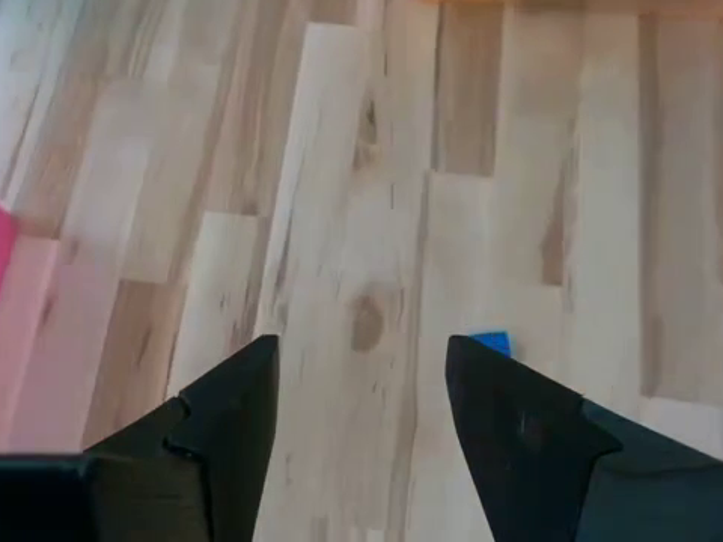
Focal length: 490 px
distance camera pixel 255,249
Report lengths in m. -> It's about 0.299m away.
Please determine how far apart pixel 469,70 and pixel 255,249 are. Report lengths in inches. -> Around 7.3in, point to point.
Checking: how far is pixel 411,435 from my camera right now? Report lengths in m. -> The depth is 0.275m.
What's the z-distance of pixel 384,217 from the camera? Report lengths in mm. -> I'd estimate 306mm.
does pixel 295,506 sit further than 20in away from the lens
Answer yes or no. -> no
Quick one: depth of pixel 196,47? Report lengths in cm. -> I'd say 33.2cm.
